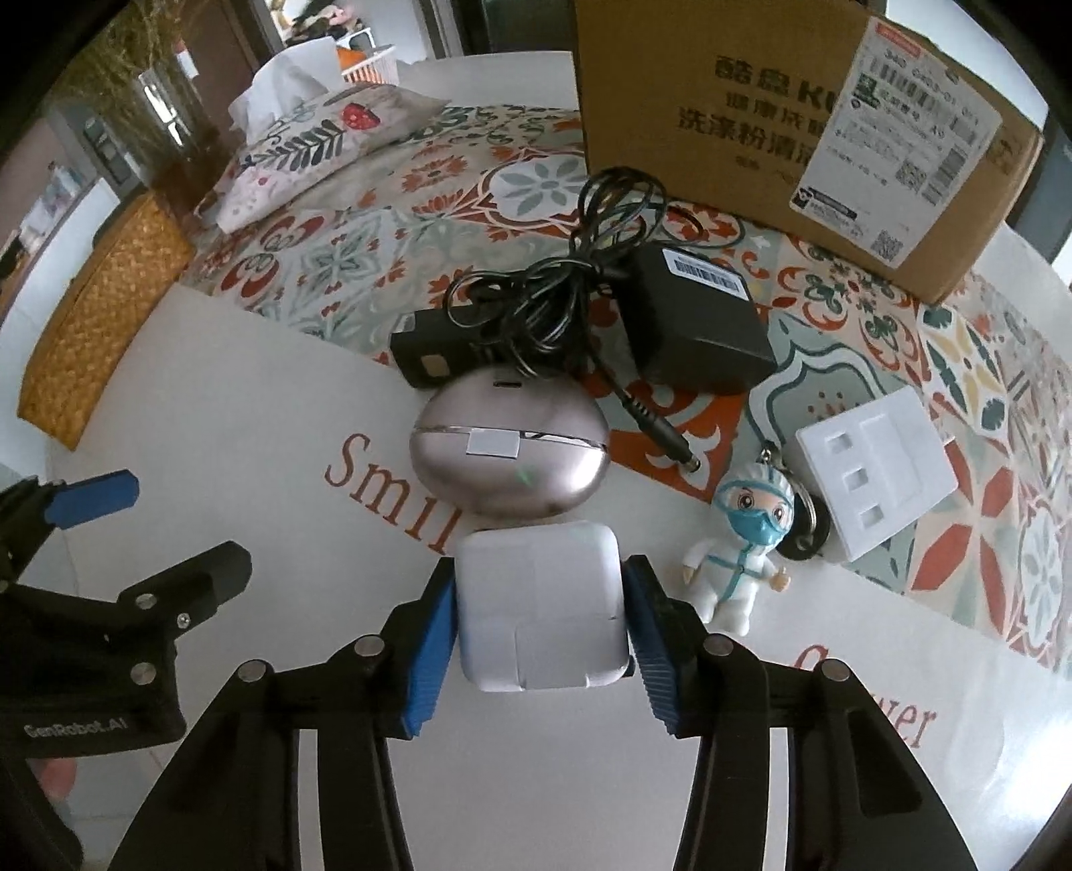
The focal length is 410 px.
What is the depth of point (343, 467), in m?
0.154
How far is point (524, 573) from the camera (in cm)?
10.2
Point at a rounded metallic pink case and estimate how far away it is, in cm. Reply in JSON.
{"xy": [510, 456], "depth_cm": 11.5}
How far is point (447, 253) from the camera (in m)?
0.195
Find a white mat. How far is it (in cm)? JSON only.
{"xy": [281, 510], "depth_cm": 15.2}
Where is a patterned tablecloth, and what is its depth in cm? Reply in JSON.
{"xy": [375, 269], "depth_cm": 19.9}
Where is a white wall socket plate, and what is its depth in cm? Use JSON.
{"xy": [878, 470], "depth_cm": 11.1}
